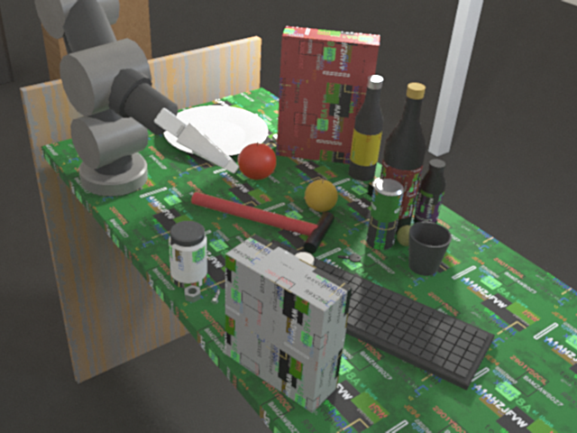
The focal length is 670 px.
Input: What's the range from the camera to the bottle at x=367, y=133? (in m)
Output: 1.43
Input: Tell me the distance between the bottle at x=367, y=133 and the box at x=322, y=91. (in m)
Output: 0.14
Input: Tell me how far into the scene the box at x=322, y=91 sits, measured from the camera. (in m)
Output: 1.46
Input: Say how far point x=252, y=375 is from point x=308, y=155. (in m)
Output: 0.66
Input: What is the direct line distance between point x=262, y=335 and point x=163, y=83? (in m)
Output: 0.92
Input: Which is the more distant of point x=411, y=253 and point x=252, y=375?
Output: point x=411, y=253
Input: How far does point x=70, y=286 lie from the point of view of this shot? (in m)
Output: 1.84
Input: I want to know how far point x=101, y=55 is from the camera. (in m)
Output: 1.13
